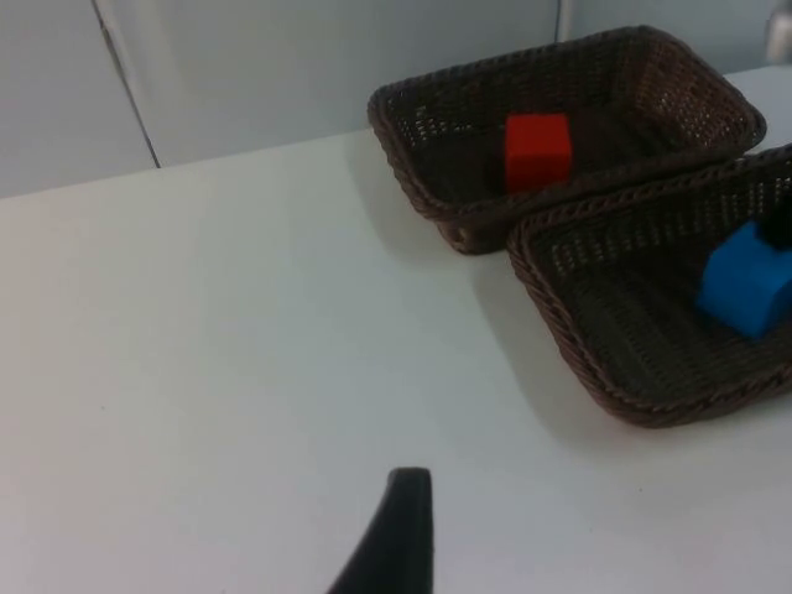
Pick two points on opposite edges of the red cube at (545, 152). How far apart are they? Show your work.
True span ≈ 5.1 cm
Opposite edges: (505, 154), (570, 151)
Span in pixels = √((570 − 505)² + (154 − 151)²) = 65 px
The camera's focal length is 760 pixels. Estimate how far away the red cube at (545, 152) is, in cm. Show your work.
Depth = focal length × true span / span in pixels = 760 × 5.1 / 65 = 59.6 cm
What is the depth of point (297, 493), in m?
0.492
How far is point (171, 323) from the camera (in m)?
0.600
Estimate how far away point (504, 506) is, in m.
0.476
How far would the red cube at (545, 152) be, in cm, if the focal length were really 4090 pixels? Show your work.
Depth = focal length × true span / span in pixels = 4090 × 5.1 / 65 = 320.9 cm
